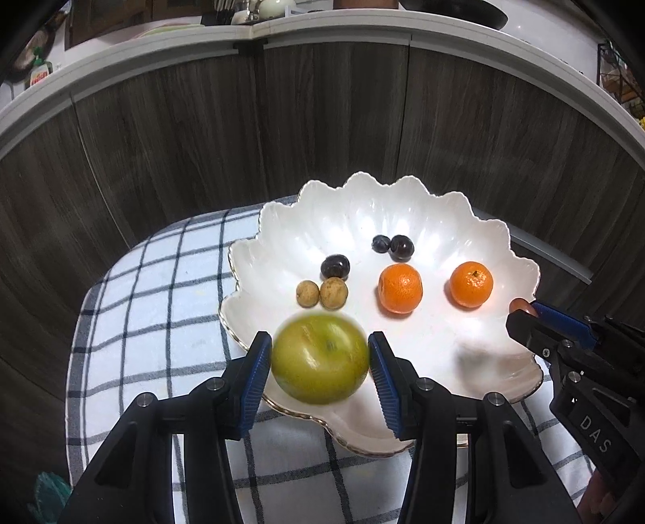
* **the green apple width:** 1.6 inches
* **the white bowl depth from viewpoint:** 11.0 inches
* **range the white bowl seen at (403, 225) to the cloth seen at (161, 282):** 11.8 inches
* **the cloth z distance from camera:** 10.0 inches
